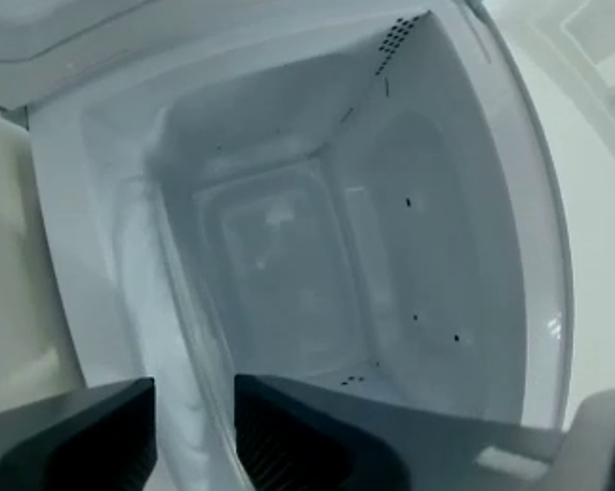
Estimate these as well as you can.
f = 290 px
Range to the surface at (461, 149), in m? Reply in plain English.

Maybe 0.145 metres.

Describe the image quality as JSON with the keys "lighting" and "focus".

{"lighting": "dim, with a cool tint", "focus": "slightly soft"}

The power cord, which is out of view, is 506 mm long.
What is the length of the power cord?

The power cord is 506 mm long.

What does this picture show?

A gripper's dark fingers reach toward the open, pale interior of a box-like compartment with small dark holes and marks on its walls.

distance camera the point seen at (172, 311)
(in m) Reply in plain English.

The camera is 0.186 metres from the point seen at (172, 311).

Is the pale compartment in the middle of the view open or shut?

Open

